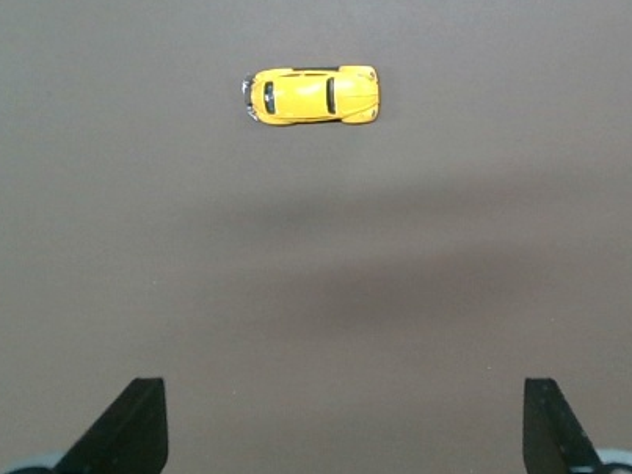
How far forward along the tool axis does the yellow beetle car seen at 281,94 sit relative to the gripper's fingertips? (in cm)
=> 33.3 cm
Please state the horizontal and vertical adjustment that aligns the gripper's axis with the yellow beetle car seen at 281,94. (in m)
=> left by 0.074 m and up by 0.086 m
